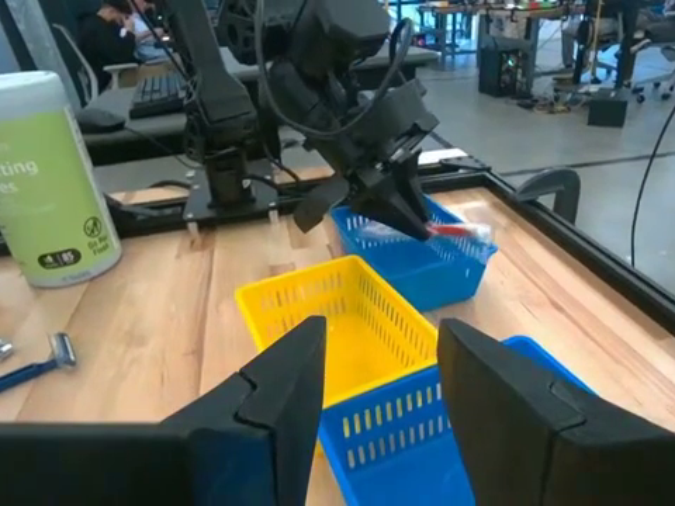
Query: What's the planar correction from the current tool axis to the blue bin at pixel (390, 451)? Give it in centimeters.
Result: right 1.6 cm, down 16.4 cm
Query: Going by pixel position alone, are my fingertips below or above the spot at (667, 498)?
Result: above
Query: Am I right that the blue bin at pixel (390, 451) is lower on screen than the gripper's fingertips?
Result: yes
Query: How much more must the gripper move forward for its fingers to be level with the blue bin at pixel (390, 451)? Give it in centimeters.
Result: 13.2 cm
